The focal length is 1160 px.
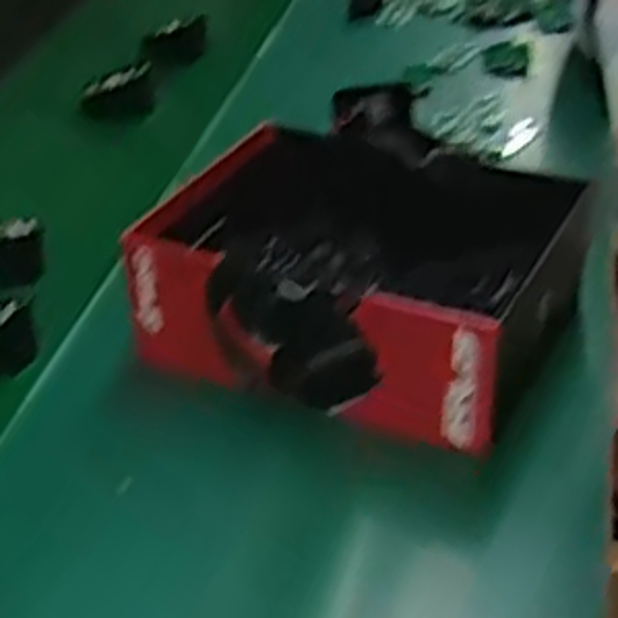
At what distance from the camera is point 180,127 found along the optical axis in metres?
1.309

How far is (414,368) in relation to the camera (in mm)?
629

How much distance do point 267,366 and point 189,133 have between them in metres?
0.689

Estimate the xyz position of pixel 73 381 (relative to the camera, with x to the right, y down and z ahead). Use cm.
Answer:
(-13.2, 4.1, 64.7)

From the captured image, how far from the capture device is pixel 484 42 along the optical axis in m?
1.230

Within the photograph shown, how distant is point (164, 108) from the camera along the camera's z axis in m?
1.309

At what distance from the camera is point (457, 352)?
615mm

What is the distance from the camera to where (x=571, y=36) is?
47.13 inches

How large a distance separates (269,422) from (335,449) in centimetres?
4.3

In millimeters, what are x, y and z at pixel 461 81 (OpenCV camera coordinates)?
(149, -220, 1155)

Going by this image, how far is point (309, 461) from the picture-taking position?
654 mm

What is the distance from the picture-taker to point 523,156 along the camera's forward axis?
1068mm

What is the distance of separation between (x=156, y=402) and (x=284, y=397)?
7.5 centimetres

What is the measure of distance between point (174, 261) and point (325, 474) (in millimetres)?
152

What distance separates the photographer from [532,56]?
1.210 m

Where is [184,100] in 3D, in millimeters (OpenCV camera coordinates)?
(-135, -225, 1280)
